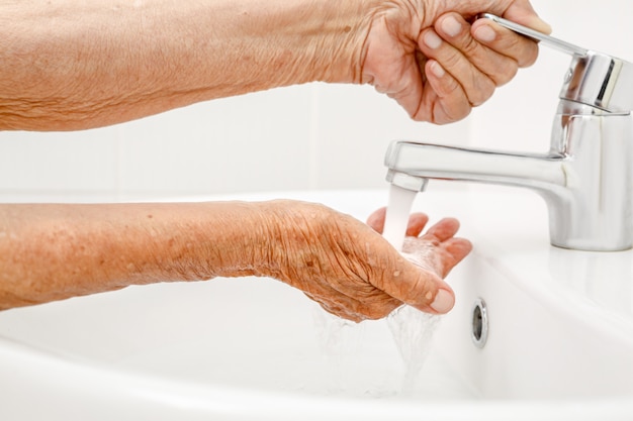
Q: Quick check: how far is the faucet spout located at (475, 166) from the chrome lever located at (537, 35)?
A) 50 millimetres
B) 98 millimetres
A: B) 98 millimetres
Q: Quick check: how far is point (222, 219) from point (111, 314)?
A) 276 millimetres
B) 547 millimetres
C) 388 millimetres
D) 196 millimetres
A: D) 196 millimetres
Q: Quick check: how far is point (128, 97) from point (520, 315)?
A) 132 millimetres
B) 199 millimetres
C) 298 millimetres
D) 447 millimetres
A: C) 298 millimetres
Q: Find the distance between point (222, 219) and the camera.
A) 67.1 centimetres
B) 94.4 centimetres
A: A) 67.1 centimetres
